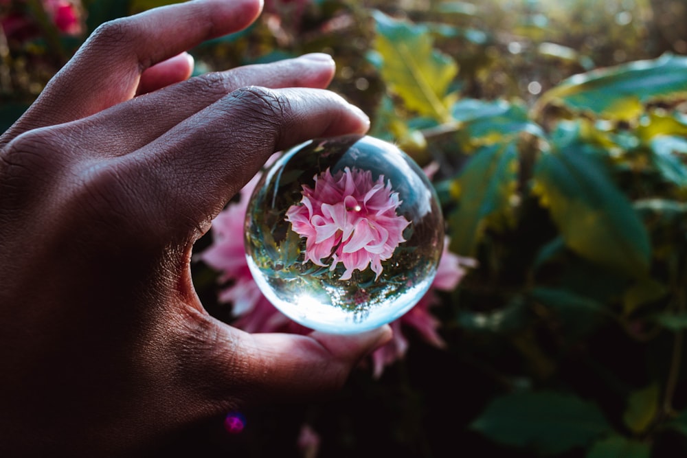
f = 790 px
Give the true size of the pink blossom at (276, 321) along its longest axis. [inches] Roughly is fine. 4 inches
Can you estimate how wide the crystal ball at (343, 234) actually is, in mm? 67 millimeters
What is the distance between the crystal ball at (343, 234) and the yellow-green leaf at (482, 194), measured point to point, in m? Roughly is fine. 0.15 meters
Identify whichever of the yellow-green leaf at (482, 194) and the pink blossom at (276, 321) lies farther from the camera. The yellow-green leaf
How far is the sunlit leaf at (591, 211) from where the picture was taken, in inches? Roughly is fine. 15 inches
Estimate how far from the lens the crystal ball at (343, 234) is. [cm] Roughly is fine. 26 centimeters
